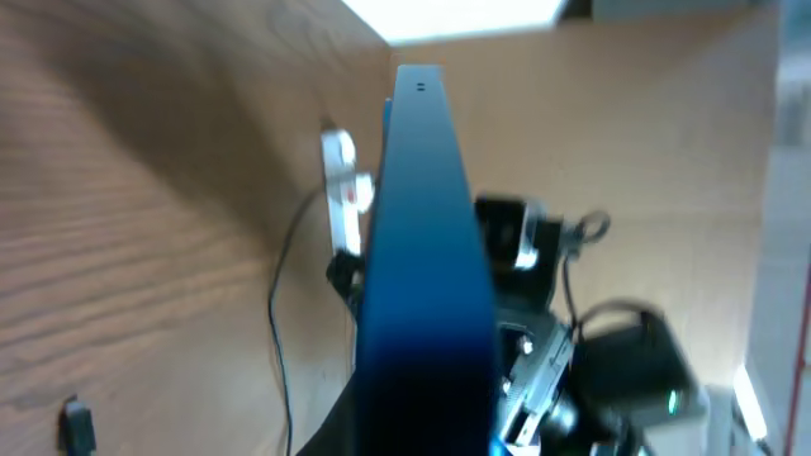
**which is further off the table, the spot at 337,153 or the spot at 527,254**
The spot at 527,254.

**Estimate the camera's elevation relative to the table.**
22.8 cm.

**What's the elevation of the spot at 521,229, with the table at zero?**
24.4 cm.

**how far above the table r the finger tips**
20.8 cm.

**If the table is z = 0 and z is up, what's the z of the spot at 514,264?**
24.1 cm.

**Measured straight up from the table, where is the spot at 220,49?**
0.0 cm.

